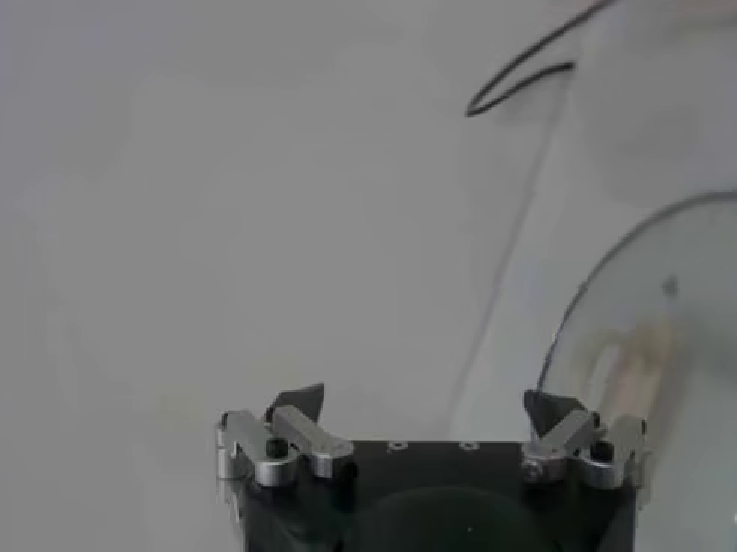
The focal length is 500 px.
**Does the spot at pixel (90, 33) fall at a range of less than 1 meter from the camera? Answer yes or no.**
yes

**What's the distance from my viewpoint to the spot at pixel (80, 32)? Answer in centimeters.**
50.7 centimeters

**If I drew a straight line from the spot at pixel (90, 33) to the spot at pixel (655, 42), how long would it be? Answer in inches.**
21.0 inches

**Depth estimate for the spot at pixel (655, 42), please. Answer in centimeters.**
40.3 centimeters

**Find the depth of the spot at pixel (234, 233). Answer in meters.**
0.555 meters

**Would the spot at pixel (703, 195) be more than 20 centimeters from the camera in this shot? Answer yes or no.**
yes

